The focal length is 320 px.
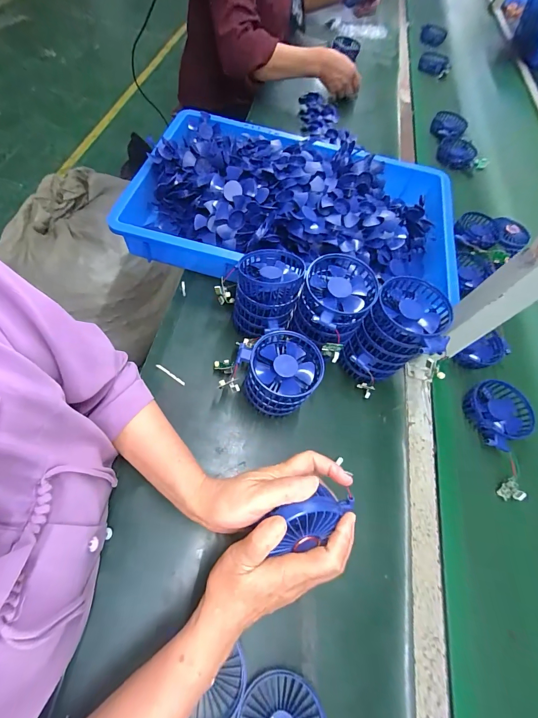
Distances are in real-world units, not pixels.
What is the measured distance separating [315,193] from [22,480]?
0.548 m

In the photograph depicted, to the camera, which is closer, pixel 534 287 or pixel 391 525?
pixel 534 287

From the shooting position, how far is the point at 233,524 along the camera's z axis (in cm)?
29.6

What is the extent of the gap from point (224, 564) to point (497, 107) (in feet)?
4.925

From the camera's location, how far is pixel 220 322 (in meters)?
0.532

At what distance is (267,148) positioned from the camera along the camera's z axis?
571 millimetres

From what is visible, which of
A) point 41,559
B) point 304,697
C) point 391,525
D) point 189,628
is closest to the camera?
point 41,559

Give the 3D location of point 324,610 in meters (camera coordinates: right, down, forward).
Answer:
(0.057, 0.286, 0.391)

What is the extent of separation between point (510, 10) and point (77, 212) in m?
1.917

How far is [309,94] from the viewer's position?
0.858 m

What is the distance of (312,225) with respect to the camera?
0.516 m

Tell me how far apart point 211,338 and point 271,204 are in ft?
0.775

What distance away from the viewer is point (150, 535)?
38.1 centimetres

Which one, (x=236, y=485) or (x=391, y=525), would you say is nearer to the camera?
(x=236, y=485)

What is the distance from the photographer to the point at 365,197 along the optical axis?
0.591 metres

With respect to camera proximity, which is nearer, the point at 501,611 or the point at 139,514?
the point at 139,514

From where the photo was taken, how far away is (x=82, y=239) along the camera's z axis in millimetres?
931

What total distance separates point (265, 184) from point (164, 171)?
18.1cm

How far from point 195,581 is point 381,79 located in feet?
4.476

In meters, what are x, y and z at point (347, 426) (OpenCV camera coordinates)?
(0.109, 0.097, 0.500)

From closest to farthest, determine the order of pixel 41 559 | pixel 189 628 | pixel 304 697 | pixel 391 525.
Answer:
pixel 41 559, pixel 189 628, pixel 304 697, pixel 391 525

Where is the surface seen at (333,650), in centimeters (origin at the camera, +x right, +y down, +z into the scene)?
(6.4, 31.6, 37.5)

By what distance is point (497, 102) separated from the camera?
1.125 meters
